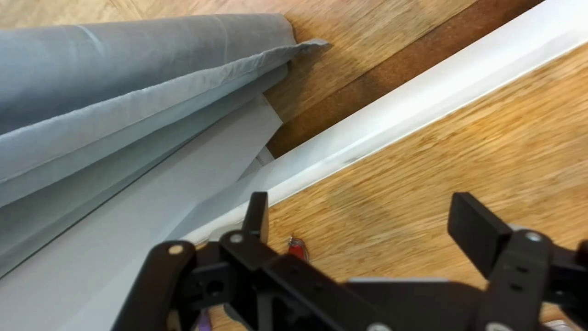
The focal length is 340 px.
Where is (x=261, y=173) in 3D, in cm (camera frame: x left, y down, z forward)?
(5.7, 0.9, 54.9)

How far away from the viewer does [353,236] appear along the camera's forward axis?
0.42 metres

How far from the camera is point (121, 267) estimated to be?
0.46 metres

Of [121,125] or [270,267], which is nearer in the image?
[270,267]

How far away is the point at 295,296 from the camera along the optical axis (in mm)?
82

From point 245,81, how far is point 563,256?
0.47 metres

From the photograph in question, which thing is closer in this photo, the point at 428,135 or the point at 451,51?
the point at 428,135

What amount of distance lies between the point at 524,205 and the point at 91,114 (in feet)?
1.33

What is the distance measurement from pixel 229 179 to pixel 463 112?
0.57m

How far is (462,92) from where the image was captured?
319 millimetres

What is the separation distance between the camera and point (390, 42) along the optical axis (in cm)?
102.4

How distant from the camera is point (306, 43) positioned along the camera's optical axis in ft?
2.60

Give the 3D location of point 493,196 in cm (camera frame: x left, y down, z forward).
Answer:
(-20.8, 3.1, 35.7)

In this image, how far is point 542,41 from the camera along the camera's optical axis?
292 mm

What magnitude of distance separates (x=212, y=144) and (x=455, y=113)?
0.54 metres

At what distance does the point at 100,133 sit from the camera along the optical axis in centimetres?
24.4

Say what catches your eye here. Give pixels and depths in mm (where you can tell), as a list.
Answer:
- wooden desk [413, 183]: 373 mm
- pocket knife [297, 248]

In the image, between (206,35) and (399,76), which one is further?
(399,76)
